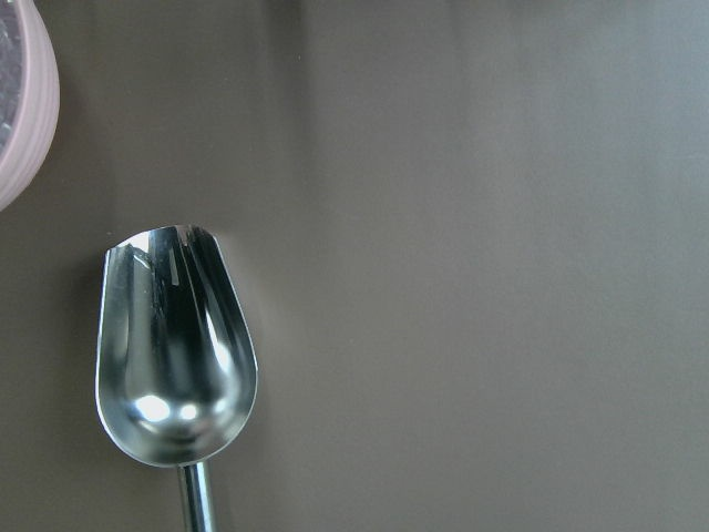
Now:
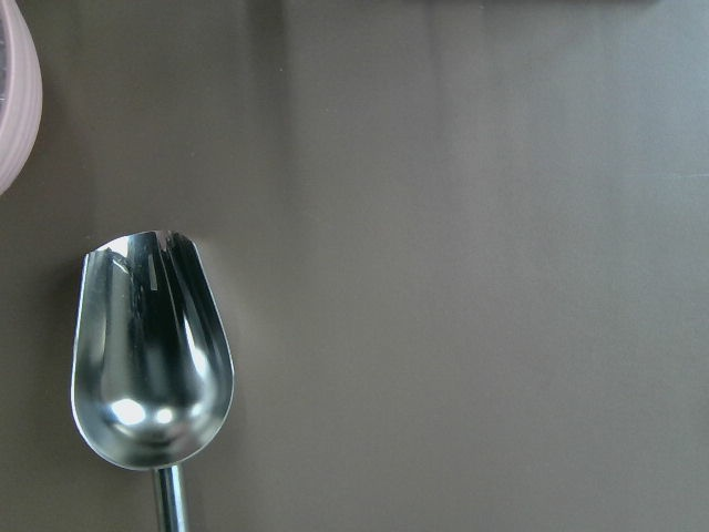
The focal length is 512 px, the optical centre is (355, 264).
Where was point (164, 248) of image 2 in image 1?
[185, 243]
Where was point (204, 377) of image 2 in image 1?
[227, 372]
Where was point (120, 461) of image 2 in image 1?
[145, 458]
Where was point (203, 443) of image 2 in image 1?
[228, 440]
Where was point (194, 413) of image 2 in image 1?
[218, 409]
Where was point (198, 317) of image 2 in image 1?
[220, 311]
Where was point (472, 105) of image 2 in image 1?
[497, 88]
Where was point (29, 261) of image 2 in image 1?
[51, 258]
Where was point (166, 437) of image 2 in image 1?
[191, 433]
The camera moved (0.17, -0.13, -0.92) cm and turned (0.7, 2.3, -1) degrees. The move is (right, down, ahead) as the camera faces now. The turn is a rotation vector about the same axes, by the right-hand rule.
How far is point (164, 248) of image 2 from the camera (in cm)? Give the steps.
In image 1: (185, 243)
Lens distortion: small
Without the rotation = (185, 243) rotated by (-0.7, -2.3, 1) degrees = (162, 246)
Parallax in x = 162 − 164 = -2 px, too small to triangulate
Depth ≈ 33.8 cm
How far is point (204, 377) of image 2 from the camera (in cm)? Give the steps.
In image 1: (227, 372)
Lens distortion: small
Without the rotation = (227, 372) rotated by (-0.7, -2.3, 1) degrees = (203, 377)
Parallax in x = 203 − 204 = -1 px, too small to triangulate
Depth ≈ 32.8 cm
